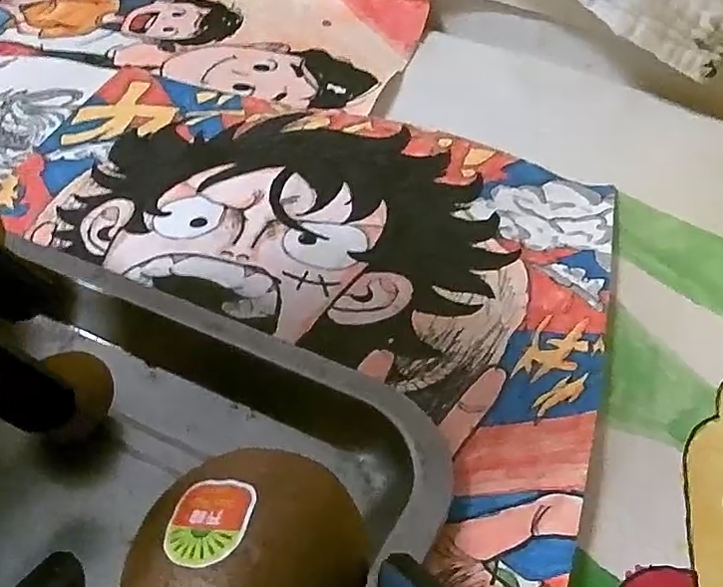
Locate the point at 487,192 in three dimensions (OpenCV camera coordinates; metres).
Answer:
(0.057, -0.046, 0.332)

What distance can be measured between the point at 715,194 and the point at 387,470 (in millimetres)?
265

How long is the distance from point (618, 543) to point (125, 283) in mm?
181

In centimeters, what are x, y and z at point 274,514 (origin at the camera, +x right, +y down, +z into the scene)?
(-1.7, 4.4, 14.2)

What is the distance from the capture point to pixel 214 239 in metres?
0.289

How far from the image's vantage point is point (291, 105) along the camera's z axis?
1.236ft

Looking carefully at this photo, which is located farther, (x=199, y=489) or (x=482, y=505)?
(x=482, y=505)

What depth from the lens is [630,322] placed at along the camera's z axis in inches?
10.94

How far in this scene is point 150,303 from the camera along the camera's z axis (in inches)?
9.55

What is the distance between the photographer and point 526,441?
0.722ft

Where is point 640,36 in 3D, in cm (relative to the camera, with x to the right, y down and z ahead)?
(16.4, -14.9, 39.2)

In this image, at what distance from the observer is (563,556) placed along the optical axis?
18.5 cm

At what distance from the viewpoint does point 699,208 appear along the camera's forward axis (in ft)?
1.166

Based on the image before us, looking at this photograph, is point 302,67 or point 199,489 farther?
point 302,67

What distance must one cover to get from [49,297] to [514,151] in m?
0.248

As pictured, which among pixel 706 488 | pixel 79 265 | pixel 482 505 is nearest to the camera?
pixel 482 505

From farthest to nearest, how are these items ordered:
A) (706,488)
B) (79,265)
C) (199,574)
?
(79,265) → (706,488) → (199,574)

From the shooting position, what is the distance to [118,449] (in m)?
0.211

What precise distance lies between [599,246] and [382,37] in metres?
0.224

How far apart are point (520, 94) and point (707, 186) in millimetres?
119

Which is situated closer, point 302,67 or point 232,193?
point 232,193

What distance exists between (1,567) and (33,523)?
0.017m

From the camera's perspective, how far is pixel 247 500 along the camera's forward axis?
143 mm
